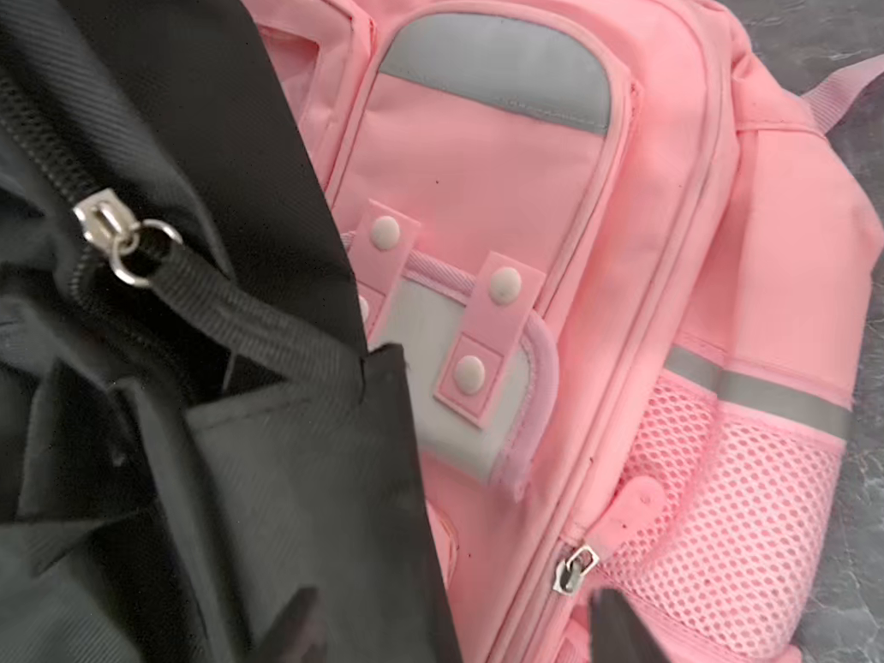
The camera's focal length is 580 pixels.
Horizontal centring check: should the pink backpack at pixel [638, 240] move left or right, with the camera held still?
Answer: left
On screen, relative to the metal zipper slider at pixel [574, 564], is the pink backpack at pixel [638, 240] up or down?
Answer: up
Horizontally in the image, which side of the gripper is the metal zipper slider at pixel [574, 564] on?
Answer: right
